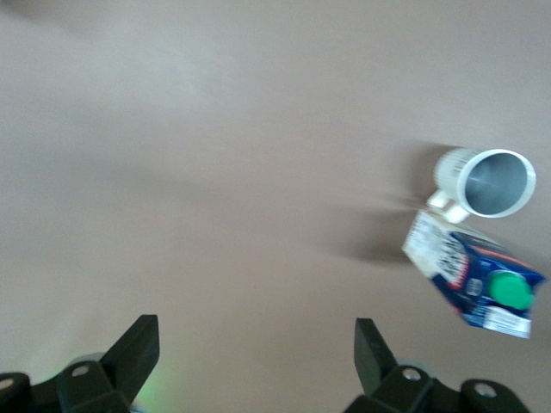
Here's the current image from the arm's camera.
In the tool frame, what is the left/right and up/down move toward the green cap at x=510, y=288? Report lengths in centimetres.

Shift 23.8 cm right and 2.9 cm down.

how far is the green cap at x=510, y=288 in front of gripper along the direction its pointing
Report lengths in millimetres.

159 mm or so.

